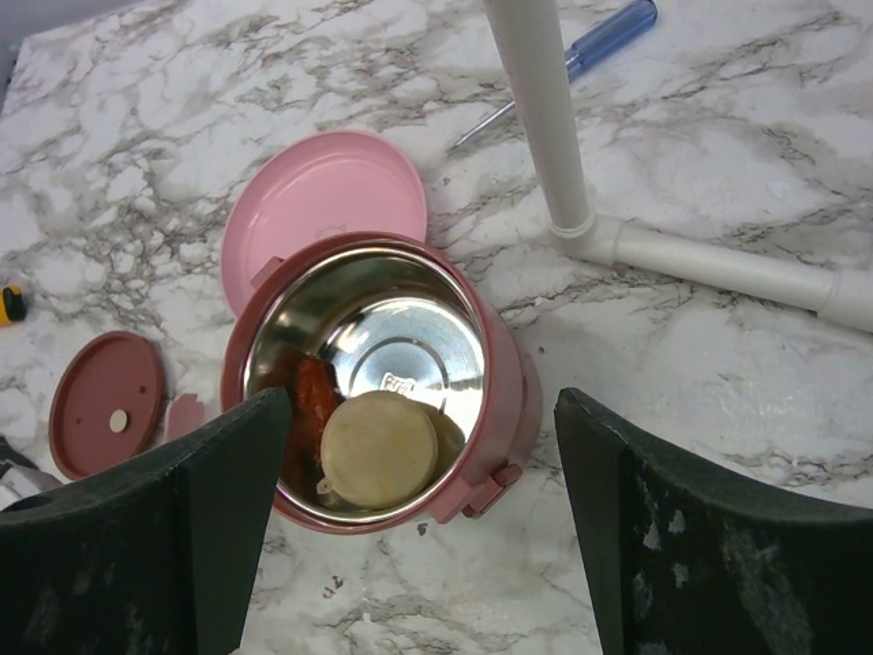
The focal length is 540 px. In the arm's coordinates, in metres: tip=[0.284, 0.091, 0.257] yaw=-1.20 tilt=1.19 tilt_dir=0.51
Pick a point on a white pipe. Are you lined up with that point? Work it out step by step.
White pipe: at (525, 26)
Spot straight below the gripper: (553, 455)
Gap right in the image ~ 0.034 m, after correcting for the viewing angle (in raw pixels, the point is left of the landing spot)
Gap up in the image ~ 0.138 m
Image right, in the arm's axes = (cos(yaw), sin(yaw)) = (cos(-1.20), sin(-1.20)) = (0.362, -0.932)
Image up, in the arm's axes = (-sin(yaw), cos(yaw)) = (0.932, 0.362)
Move = gap right * image right + gap up * image up = 0.034 * (0.362, -0.932) + 0.138 * (0.932, 0.362) = (0.141, 0.018) m
New position = tip + move = (0.284, 0.091) + (0.141, 0.018) = (0.425, 0.109) m
Length of the move = sqrt(0.141**2 + 0.018**2) = 0.142 m
Lined up (within 0.02 m)? 0.142 >= 0.02, so no
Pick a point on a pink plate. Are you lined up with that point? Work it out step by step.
Pink plate: at (337, 183)
Spot straight below the gripper: (553, 455)
Gap right in the image ~ -0.173 m
Gap up in the image ~ 0.243 m
Image right, in the arm's axes = (cos(yaw), sin(yaw)) = (cos(-1.20), sin(-1.20)) = (0.362, -0.932)
Image up, in the arm's axes = (-sin(yaw), cos(yaw)) = (0.932, 0.362)
Move = gap right * image right + gap up * image up = -0.173 * (0.362, -0.932) + 0.243 * (0.932, 0.362) = (0.164, 0.249) m
New position = tip + move = (0.284, 0.091) + (0.164, 0.249) = (0.448, 0.340) m
Length of the move = sqrt(0.164**2 + 0.249**2) = 0.298 m
Lined up (within 0.02 m)? 0.298 >= 0.02, so no
